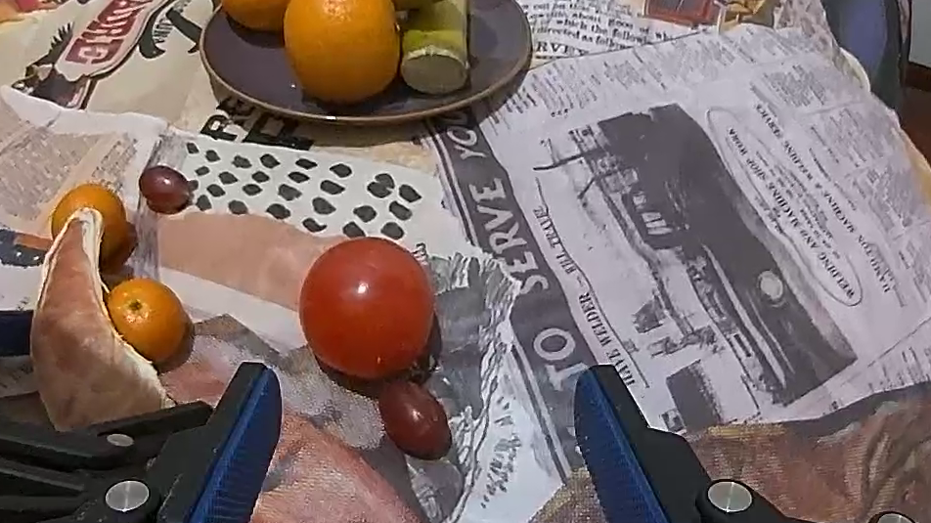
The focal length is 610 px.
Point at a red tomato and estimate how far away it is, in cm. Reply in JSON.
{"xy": [368, 300], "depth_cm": 19.9}
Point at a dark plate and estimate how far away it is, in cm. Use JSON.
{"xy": [247, 62], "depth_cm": 33.2}
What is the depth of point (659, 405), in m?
0.20
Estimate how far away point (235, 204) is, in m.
0.27
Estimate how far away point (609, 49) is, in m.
0.34
